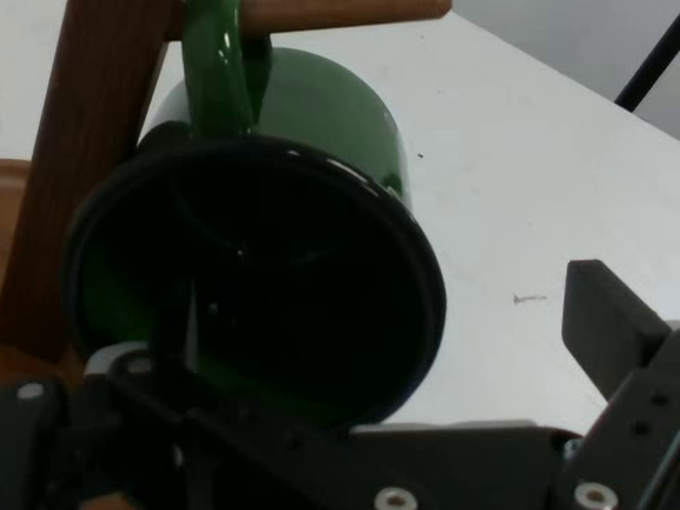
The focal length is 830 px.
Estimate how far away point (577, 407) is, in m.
0.358
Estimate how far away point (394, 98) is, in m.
0.507
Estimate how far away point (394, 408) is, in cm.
20.8
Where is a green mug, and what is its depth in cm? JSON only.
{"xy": [257, 248], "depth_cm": 25.1}
